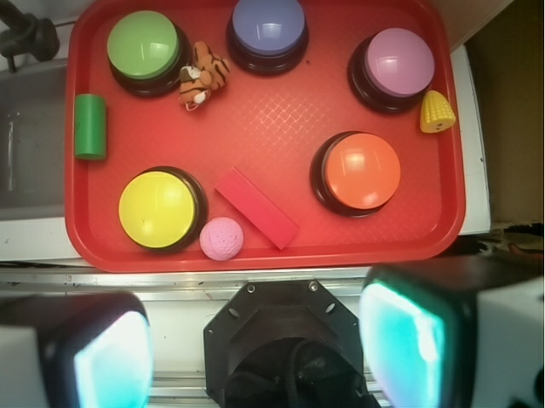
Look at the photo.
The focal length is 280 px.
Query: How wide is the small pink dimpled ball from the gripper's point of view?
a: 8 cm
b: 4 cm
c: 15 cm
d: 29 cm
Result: b
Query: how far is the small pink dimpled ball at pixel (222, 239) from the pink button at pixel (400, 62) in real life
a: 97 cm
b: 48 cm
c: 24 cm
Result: c
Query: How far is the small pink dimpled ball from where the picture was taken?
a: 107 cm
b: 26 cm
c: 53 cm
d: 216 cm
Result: b
